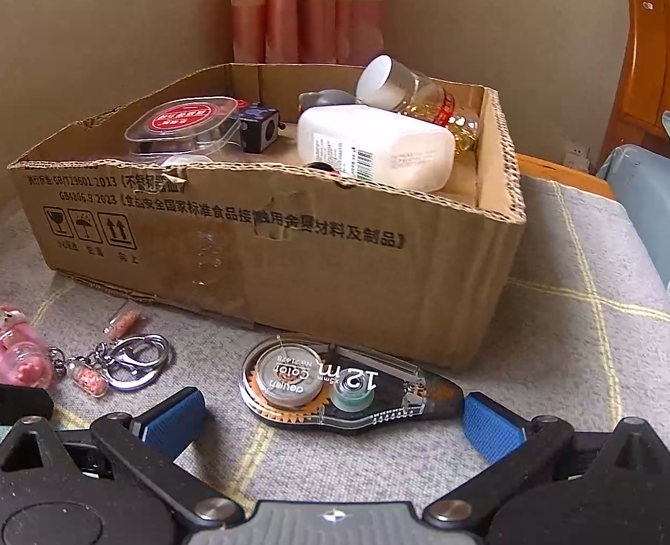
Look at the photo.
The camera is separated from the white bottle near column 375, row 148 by 8.1 inches.
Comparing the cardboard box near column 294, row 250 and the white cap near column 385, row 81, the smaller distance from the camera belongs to the cardboard box.
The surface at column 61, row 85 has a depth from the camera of 12.9 inches.
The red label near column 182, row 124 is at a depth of 9.1 inches.
